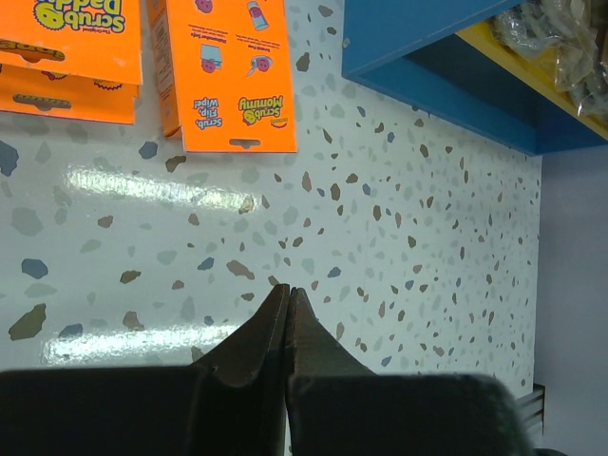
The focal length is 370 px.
When the surface at x=292, y=272 and the surface at x=424, y=96 are compared by camera distance, the farther is the surface at x=424, y=96.
When the surface at x=522, y=92 and the surface at x=346, y=85 are compared by camera distance, the farther is the surface at x=522, y=92.
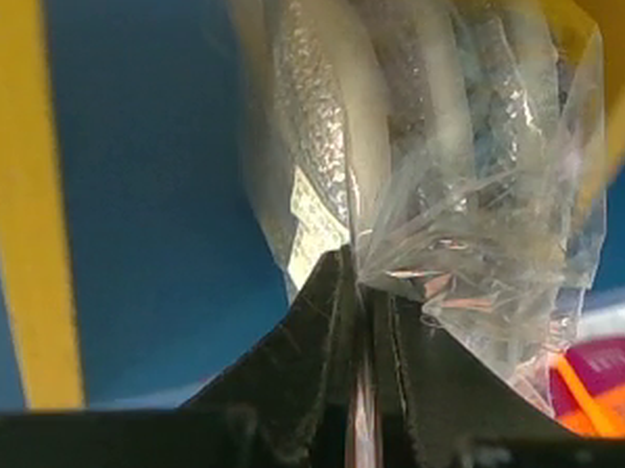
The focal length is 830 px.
When the surface at x=145, y=9 and the surface at x=531, y=237 are compared by camera distance, the farther is the surface at x=145, y=9.
When the surface at x=228, y=143 and the surface at x=387, y=199 are compared by camera distance, the farther is the surface at x=228, y=143.
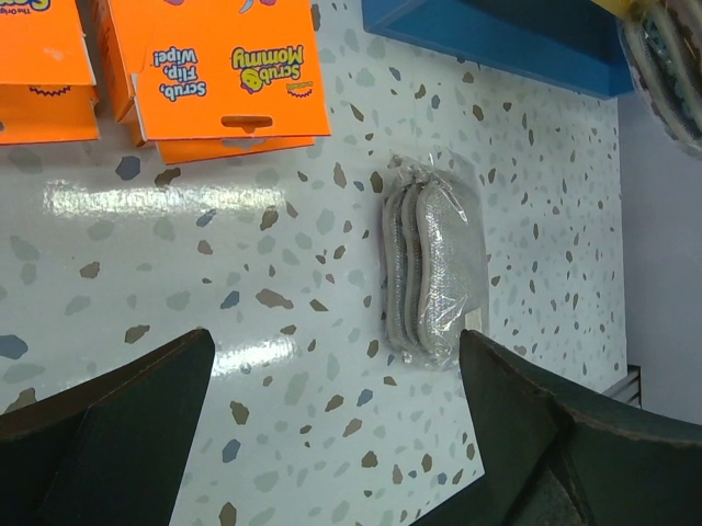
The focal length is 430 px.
When the surface at x=597, y=479 and the surface at x=53, y=369 are compared by camera distance, the farther is the surface at x=53, y=369.
When the surface at x=95, y=479 and the surface at x=83, y=270 are compared by camera distance, the farther is the surface at x=83, y=270.
